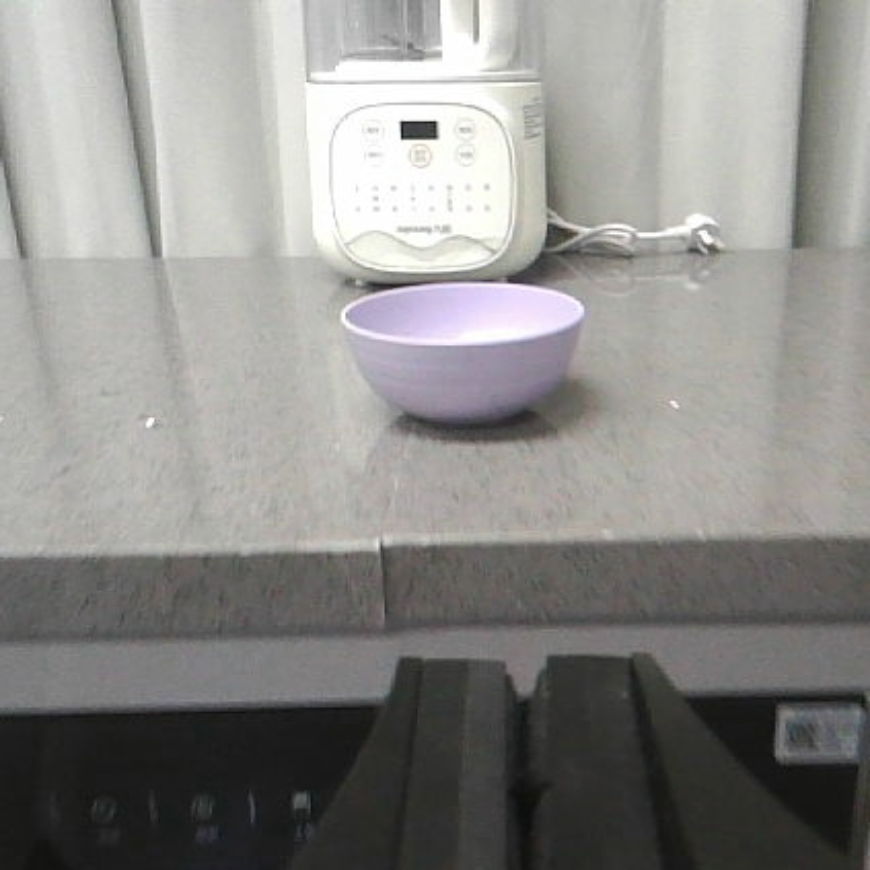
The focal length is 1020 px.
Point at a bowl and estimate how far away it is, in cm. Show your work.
Location: (457, 354)
Edge pixels: (352, 352), (572, 352)
Span in the image = 572 - 352 = 220 px
Actual span: about 11.6 cm
Distance from the camera = focal length * actual span / span in the image = 1020 * 11.6 / 220 = 53.8 cm
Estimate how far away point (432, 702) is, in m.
0.10
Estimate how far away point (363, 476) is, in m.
0.50
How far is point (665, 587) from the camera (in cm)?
44.1
